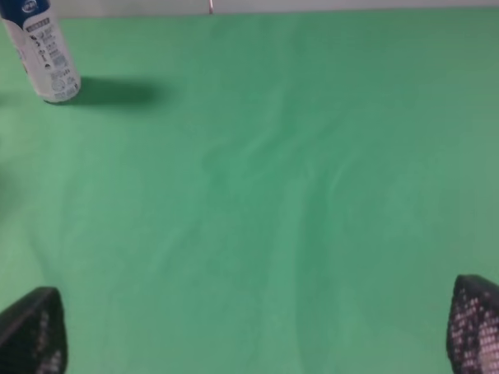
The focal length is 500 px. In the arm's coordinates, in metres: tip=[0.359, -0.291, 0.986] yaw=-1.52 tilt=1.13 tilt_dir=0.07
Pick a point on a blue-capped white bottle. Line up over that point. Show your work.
Blue-capped white bottle: at (22, 1)
Where the gripper would land: below the image
Gap right in the image ≈ -0.200 m
Gap up in the image ≈ 0.370 m
Image right, in the arm's axes = (cos(yaw), sin(yaw)) = (cos(-1.52), sin(-1.52)) = (0.051, -0.999)
Image up, in the arm's axes = (-sin(yaw), cos(yaw)) = (0.999, 0.051)
Move = gap right × image right + gap up × image up = -0.200 × (0.051, -0.999) + 0.370 × (0.999, 0.051) = (0.359, 0.219) m
Target = tip + move = (0.359, -0.291) + (0.359, 0.219) = (0.718, -0.072) m
Length of the move = √(0.359² + 0.219²) = 0.421 m
Already lined up (within 0.02 m)? 0.421 ≥ 0.02, so no
